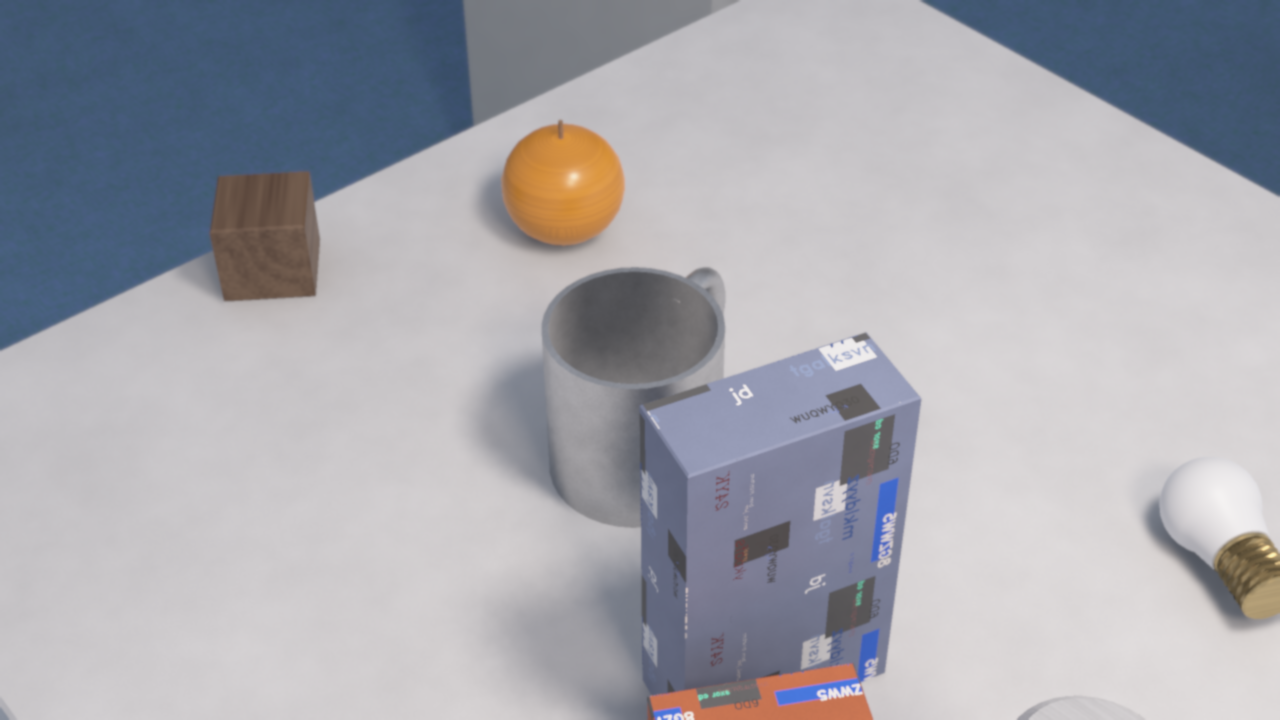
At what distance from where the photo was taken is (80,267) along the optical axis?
233.9cm

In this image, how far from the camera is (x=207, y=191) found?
2.456 metres

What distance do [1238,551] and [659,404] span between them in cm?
27.0

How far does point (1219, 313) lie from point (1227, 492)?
0.167 meters

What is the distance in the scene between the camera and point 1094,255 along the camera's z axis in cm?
93.1

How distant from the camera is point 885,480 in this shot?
2.144ft

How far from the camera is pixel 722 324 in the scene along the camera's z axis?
0.768 meters

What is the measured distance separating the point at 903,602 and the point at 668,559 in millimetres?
152

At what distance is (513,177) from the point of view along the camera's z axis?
0.910m

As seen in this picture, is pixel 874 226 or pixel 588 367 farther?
pixel 874 226

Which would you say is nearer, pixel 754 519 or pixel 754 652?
pixel 754 519

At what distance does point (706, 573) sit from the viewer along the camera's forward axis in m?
0.643

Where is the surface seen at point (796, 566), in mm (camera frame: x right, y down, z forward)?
(57, 75, 663)

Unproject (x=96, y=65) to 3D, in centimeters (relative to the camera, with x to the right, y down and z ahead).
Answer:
(-79.7, -43.2, 268.2)

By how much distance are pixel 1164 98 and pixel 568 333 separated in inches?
78.49

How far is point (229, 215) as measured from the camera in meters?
0.886

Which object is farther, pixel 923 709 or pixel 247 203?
pixel 247 203
